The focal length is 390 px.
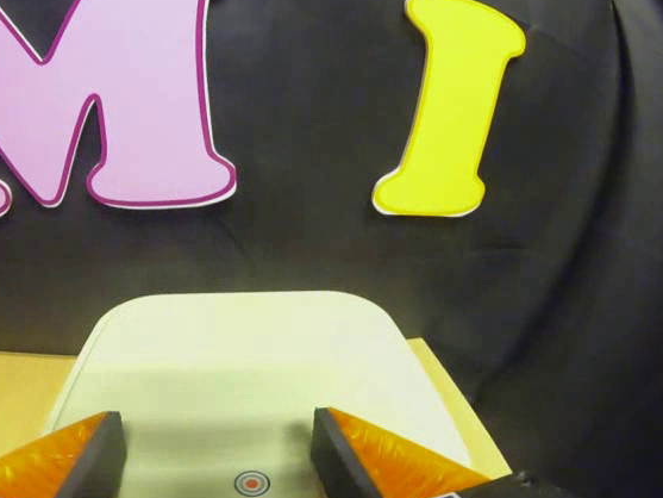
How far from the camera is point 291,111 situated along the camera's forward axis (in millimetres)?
336

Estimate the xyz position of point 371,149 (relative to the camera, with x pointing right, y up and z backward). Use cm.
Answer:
(4.6, 11.3, -38.3)

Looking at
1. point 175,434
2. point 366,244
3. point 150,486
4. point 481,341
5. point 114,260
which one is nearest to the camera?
point 150,486

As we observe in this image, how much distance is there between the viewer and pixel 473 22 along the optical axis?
0.317 meters

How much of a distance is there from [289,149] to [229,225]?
110mm

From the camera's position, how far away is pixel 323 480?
0.122 m

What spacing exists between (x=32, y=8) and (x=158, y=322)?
0.329 meters

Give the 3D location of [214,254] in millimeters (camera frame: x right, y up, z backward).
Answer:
(-127, -6, -406)

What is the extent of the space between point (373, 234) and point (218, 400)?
12.45 inches

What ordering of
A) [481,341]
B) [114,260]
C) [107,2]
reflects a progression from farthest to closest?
[481,341], [114,260], [107,2]

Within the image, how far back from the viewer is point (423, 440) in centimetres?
16.3

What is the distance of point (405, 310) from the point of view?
1.828 feet

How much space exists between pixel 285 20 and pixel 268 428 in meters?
0.343

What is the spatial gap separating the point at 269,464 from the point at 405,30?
0.396 metres

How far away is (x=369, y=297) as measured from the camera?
0.519m

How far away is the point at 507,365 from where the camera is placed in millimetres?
682

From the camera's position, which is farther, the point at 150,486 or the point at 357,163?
the point at 357,163

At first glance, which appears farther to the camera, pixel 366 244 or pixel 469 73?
pixel 366 244

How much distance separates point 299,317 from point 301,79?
23.6 centimetres

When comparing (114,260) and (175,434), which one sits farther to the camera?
(114,260)

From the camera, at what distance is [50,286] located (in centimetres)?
36.8

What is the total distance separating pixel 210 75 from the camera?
0.958 feet

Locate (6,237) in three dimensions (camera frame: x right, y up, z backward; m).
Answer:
(-0.347, 0.018, -0.308)
